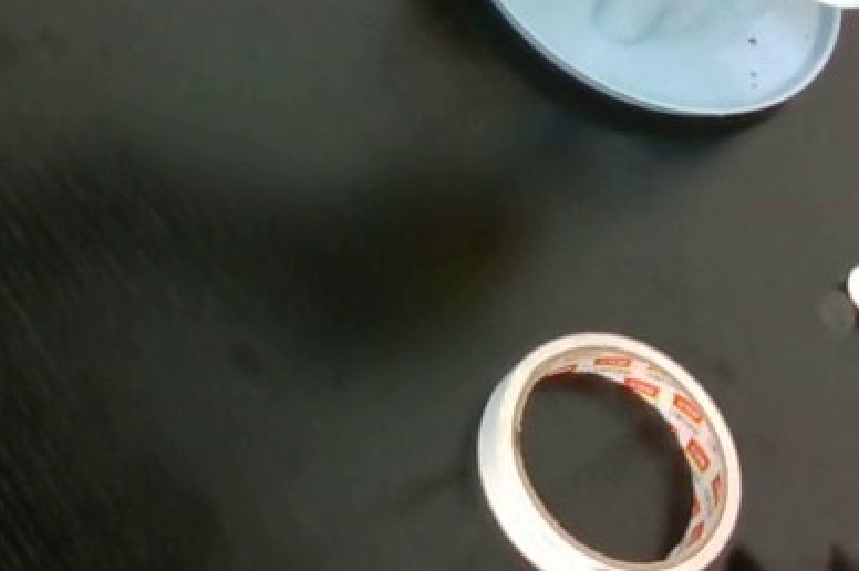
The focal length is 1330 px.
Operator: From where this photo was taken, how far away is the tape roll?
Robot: 479 mm.
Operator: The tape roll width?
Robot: 91 mm.
